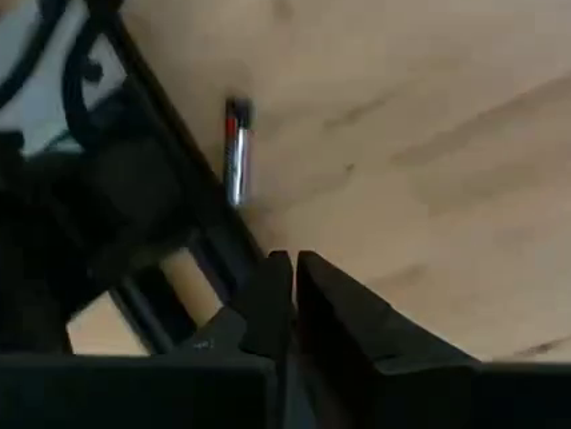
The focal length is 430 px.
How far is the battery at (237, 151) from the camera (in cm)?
16.7
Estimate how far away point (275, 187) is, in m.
0.165
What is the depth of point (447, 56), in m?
0.133
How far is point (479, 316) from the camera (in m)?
0.155
